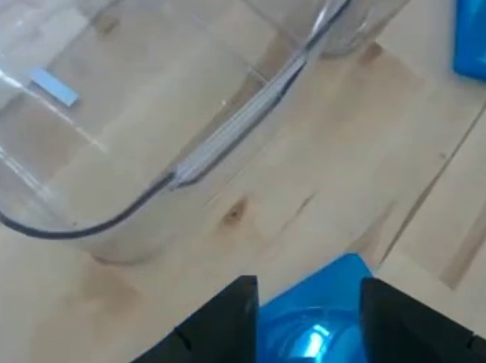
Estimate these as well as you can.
The Euclidean distance from the gripper fingertips to the blue case located at [312, 313] is 134 mm.
